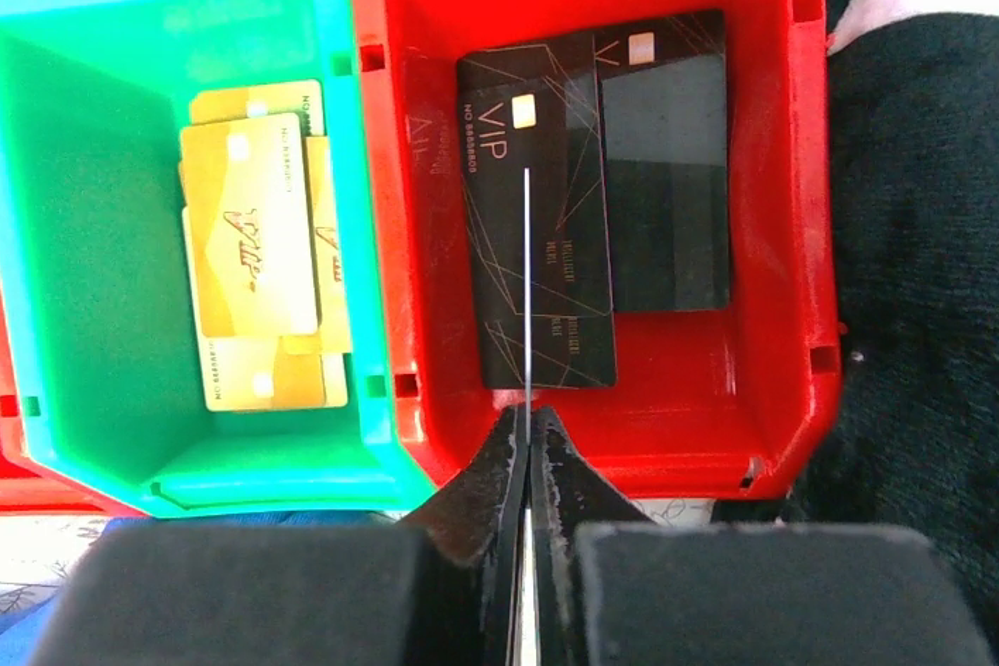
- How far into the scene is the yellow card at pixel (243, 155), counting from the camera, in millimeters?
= 240
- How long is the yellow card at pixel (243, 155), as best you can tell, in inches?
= 3.4
